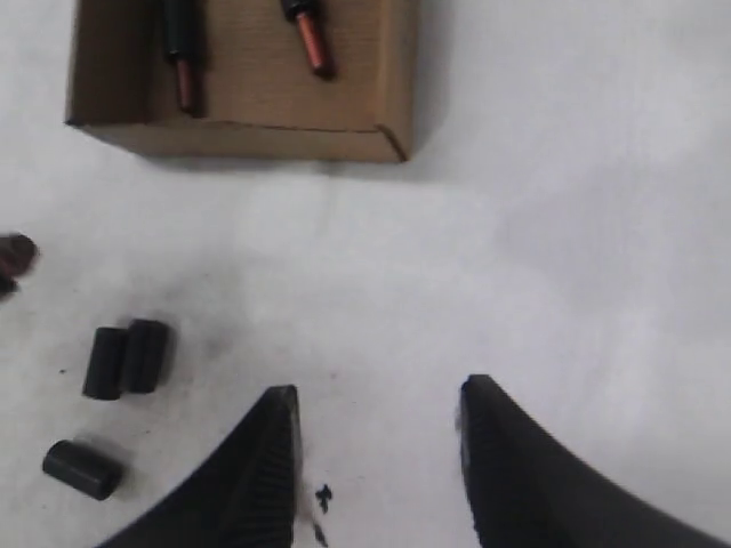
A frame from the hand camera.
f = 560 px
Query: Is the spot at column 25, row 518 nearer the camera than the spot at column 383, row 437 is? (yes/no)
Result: No
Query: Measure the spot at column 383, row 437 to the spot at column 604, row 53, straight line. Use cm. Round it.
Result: 20
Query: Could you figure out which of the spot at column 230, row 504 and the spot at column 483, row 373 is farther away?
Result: spot at column 483, row 373
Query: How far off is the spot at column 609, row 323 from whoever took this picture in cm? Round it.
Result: 24
